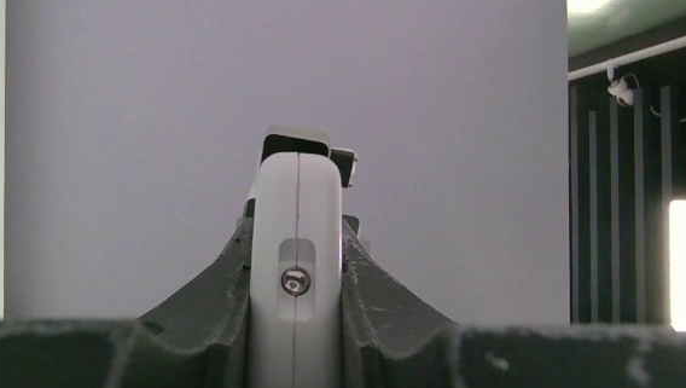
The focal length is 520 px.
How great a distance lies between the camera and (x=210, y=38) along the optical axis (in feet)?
2.73

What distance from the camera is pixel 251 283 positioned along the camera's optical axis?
0.09m

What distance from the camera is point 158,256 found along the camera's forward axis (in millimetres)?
830

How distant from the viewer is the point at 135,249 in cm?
82.3

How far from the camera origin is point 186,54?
0.83 meters

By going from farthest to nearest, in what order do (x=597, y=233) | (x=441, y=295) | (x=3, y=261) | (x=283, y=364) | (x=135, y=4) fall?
(x=597, y=233), (x=441, y=295), (x=135, y=4), (x=3, y=261), (x=283, y=364)

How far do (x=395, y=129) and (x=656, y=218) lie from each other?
1.85 m

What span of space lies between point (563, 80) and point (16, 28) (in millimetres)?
933

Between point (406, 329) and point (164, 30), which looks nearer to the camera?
point (406, 329)

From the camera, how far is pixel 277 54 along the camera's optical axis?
33.63 inches

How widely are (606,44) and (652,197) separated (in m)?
0.68

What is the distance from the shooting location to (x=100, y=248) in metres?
0.81

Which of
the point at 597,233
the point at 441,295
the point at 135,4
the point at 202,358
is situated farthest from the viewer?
the point at 597,233

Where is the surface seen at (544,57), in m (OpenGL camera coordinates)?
(0.357, 0.245, -0.941)

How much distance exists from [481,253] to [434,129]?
230 mm

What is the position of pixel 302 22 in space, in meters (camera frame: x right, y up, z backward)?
(-0.069, 0.290, -0.860)

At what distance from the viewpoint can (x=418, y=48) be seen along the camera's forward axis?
35.38 inches

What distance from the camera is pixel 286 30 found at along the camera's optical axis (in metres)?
0.86

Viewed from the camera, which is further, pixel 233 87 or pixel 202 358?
pixel 233 87

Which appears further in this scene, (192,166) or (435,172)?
(435,172)

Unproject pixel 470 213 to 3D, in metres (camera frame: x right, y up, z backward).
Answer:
(0.219, -0.032, -0.925)

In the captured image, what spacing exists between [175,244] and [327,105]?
0.34m

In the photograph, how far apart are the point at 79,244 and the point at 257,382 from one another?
82.9 cm
